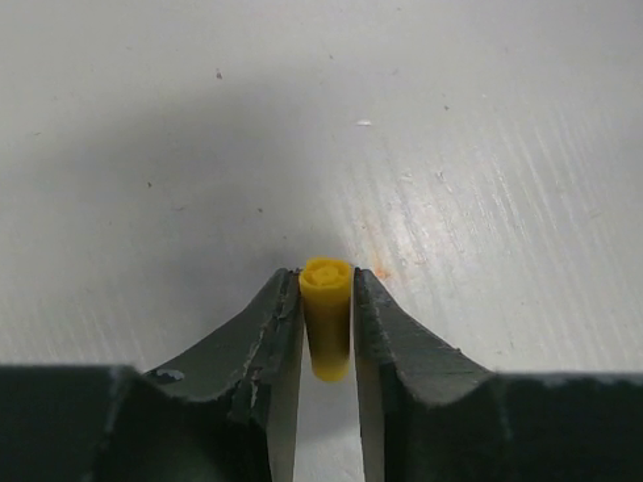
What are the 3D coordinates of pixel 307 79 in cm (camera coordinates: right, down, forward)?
(-0.4, -4.9, 15.4)

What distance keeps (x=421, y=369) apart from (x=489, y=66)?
0.379 ft

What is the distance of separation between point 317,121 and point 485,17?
0.205 ft

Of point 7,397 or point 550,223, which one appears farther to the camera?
point 550,223

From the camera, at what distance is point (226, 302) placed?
0.155m

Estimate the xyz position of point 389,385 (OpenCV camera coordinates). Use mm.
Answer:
(10, 20, 74)

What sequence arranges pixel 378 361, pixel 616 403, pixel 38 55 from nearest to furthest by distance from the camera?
pixel 616 403 < pixel 378 361 < pixel 38 55

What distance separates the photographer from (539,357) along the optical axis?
162 millimetres

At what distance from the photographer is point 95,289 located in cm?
15.2

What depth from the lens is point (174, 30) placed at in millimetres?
151

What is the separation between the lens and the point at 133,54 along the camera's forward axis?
15.0 cm

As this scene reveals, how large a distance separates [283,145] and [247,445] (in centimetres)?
10.2

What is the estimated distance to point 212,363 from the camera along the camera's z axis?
8.1 centimetres

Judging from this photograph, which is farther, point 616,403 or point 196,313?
point 196,313

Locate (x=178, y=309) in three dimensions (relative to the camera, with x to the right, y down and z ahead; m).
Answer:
(-0.042, 0.020, 0.154)

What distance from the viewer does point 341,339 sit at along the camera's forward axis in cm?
13.4

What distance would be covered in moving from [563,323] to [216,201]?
0.115 m

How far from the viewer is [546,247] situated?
6.34 inches

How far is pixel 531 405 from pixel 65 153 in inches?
5.97

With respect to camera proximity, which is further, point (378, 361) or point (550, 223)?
point (550, 223)

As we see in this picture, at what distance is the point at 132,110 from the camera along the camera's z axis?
0.151 m

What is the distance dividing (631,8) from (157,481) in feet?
0.617

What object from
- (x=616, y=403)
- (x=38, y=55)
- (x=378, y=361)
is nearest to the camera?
(x=616, y=403)
